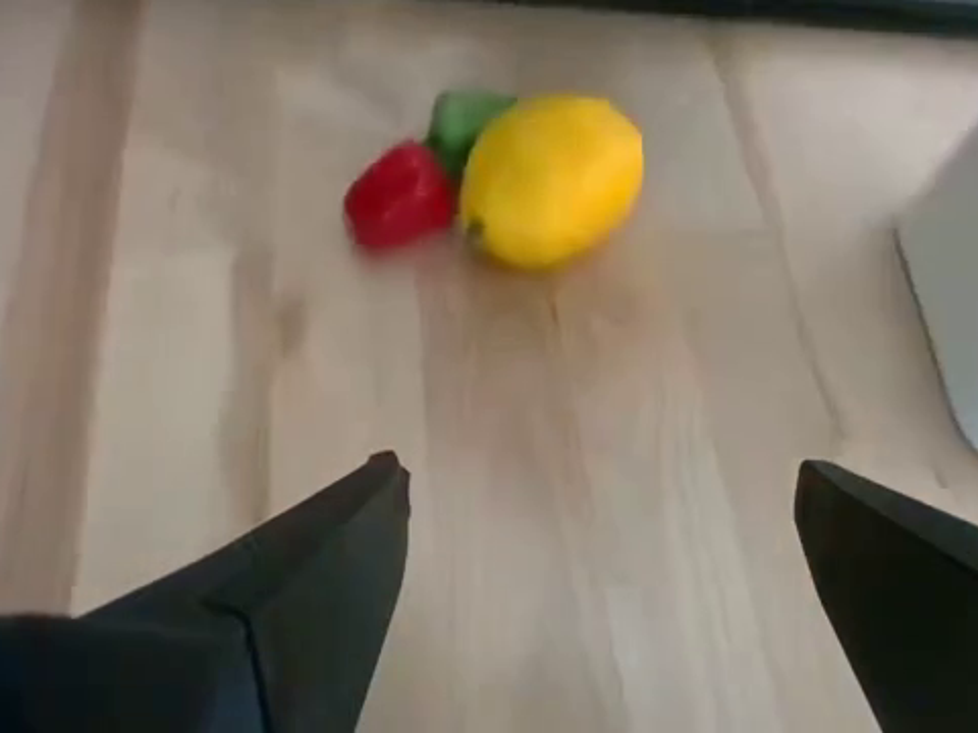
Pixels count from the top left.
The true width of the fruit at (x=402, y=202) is 3.4 centimetres.
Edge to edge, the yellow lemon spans 5.7 centimetres.
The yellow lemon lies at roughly 19.8 centimetres from the camera.
